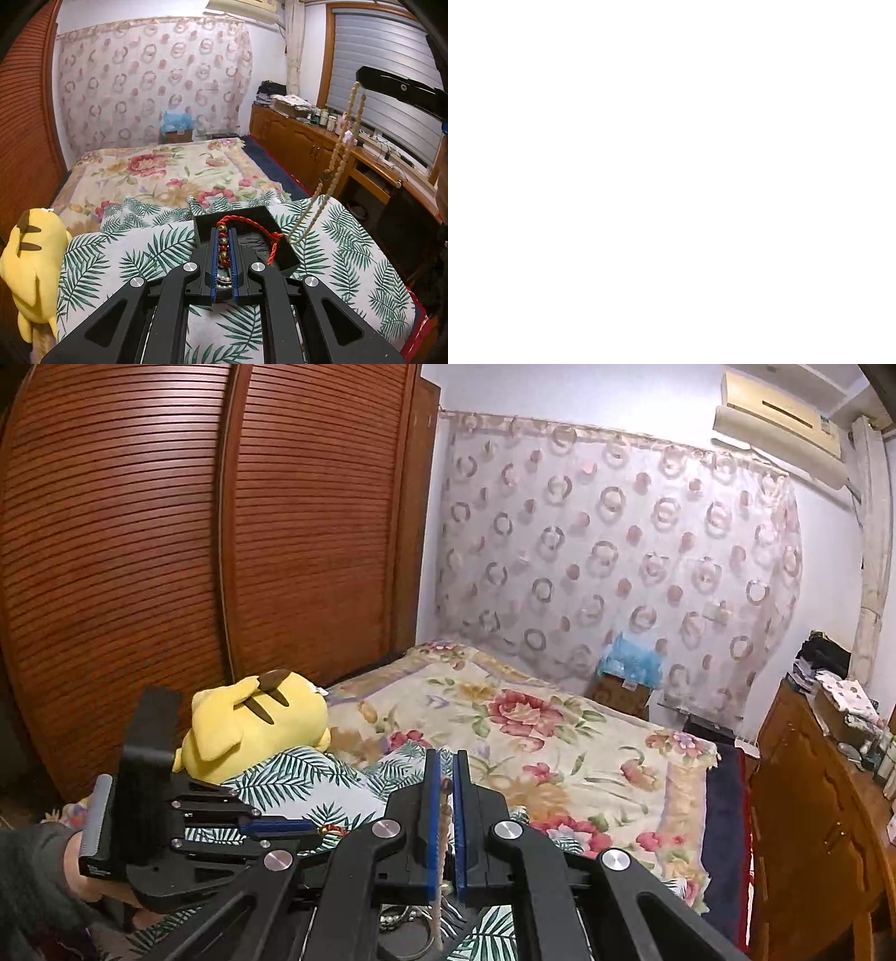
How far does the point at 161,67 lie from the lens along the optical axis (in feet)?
4.664

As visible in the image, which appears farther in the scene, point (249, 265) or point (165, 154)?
point (165, 154)

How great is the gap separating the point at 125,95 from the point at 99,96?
320 mm

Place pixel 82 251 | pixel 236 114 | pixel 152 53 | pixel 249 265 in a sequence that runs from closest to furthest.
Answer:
pixel 249 265
pixel 82 251
pixel 152 53
pixel 236 114

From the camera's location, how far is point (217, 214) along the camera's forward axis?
0.278m

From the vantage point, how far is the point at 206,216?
272 mm

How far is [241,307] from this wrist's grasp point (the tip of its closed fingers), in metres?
0.155

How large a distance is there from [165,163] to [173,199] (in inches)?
15.17

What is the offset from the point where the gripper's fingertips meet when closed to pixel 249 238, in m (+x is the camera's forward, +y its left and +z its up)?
(0.177, -0.048, -0.054)

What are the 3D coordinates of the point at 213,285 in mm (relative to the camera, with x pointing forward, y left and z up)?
(71, 5, -44)

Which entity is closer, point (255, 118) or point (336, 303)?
point (336, 303)

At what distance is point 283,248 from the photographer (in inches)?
9.85

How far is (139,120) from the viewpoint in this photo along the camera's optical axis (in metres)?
1.671

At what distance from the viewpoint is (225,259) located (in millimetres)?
115

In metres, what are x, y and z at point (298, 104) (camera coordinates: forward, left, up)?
(1.463, -0.757, 0.873)

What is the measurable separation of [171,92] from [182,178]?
1301 mm

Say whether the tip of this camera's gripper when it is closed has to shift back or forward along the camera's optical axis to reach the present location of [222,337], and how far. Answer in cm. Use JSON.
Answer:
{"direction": "forward", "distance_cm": 3.6}

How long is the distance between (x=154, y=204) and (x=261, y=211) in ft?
1.887

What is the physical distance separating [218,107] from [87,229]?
1.893 metres

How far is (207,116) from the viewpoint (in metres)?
1.952

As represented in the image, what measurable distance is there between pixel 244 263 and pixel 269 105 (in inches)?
84.44

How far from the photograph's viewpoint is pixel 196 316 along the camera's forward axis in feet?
0.623

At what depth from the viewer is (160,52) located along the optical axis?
1.304 metres

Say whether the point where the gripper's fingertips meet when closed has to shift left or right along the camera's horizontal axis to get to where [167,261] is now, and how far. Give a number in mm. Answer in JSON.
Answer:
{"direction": "left", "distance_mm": 91}

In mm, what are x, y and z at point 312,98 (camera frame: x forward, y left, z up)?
(1626, -1045, 1091)

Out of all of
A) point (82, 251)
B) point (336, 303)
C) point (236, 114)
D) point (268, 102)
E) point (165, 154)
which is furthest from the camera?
point (236, 114)

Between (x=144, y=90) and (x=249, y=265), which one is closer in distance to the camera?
(x=249, y=265)
